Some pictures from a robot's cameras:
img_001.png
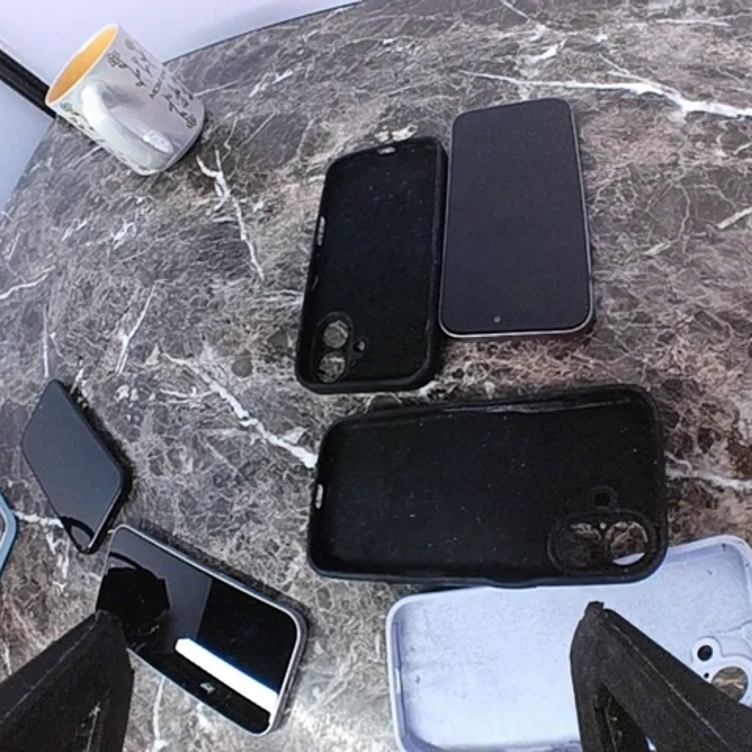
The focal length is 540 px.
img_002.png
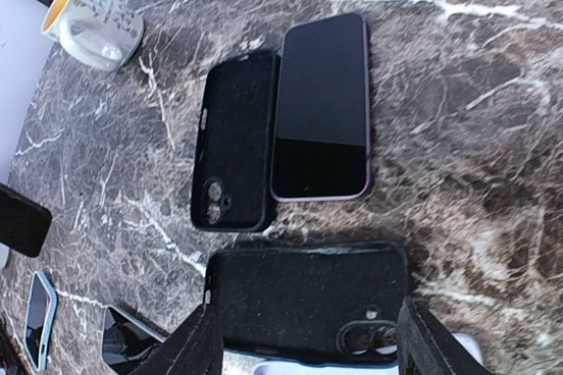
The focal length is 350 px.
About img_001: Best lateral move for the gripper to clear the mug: right.
